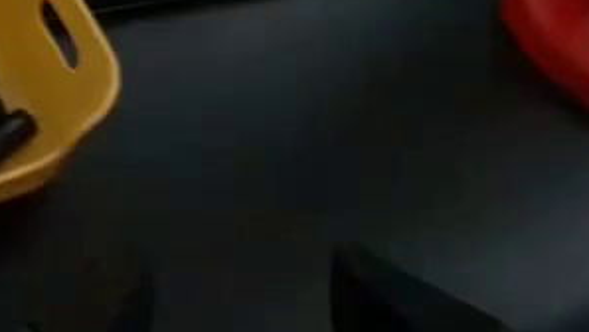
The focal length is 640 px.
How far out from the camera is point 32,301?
8.51 inches

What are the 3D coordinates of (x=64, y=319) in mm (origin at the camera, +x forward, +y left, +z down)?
(71, 27, 18)

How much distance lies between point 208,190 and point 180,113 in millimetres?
43

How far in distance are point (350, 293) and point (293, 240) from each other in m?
0.20

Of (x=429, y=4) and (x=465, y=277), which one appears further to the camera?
(x=429, y=4)

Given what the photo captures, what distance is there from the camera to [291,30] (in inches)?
15.17

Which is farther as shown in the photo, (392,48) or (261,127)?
(392,48)

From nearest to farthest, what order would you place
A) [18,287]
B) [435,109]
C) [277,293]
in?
[18,287]
[277,293]
[435,109]

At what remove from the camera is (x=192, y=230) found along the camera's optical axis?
0.27m

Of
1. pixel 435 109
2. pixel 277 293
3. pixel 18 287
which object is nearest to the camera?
pixel 18 287

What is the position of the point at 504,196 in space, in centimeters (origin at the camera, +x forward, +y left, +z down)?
(39.8, -11.9, 1.8)

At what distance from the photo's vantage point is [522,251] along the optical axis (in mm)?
376

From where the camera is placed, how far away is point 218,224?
27.9 cm

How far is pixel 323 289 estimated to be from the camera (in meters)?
0.29

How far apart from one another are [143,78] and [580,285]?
0.27 meters

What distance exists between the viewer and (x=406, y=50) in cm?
43.6

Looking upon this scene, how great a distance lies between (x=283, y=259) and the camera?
0.939ft

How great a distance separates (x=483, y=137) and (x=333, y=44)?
0.11m

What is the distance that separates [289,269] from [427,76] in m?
0.20

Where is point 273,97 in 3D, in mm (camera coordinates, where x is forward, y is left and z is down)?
(344, 12, -36)

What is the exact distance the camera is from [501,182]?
1.327 feet

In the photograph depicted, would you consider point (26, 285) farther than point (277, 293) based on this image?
No

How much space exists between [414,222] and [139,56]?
0.16 meters
